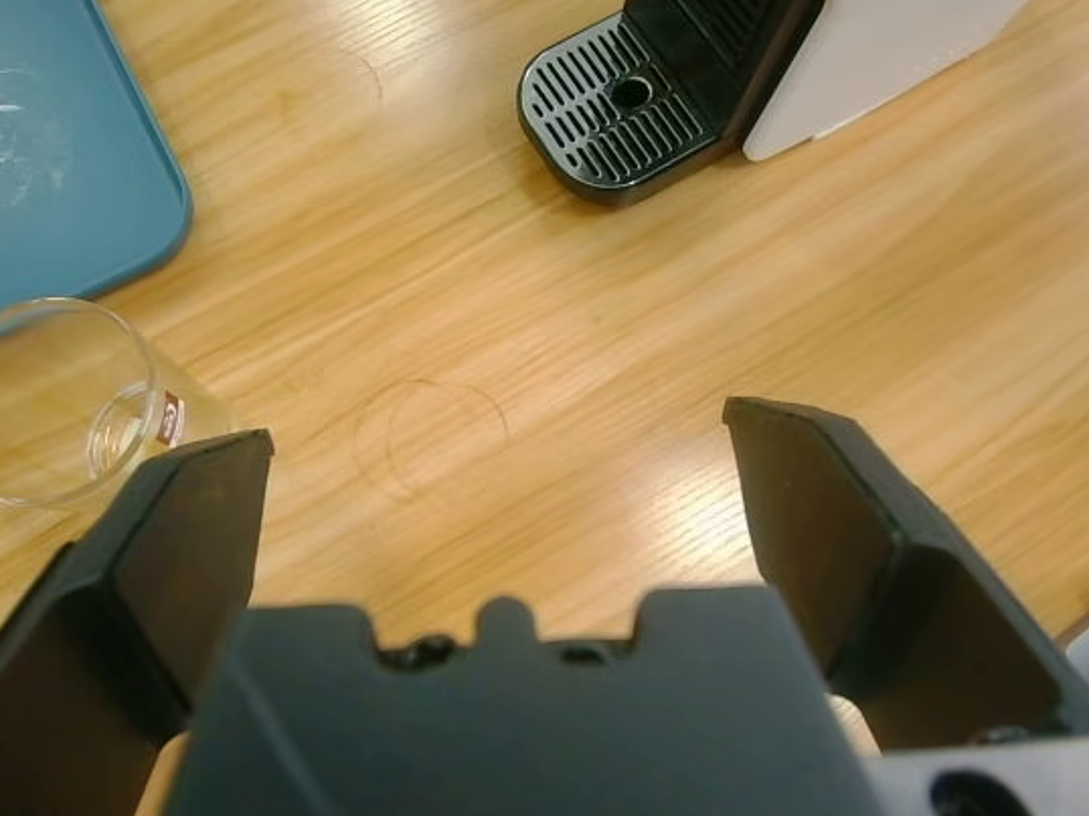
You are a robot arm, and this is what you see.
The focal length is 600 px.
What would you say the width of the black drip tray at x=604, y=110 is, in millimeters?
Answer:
I'd put it at 74mm.
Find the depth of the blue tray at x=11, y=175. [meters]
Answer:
The camera is 0.303m from the blue tray at x=11, y=175.
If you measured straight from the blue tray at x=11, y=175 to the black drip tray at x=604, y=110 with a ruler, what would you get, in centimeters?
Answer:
Best guess: 30.2cm.
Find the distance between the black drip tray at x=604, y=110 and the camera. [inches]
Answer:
The black drip tray at x=604, y=110 sits about 11.5in away.
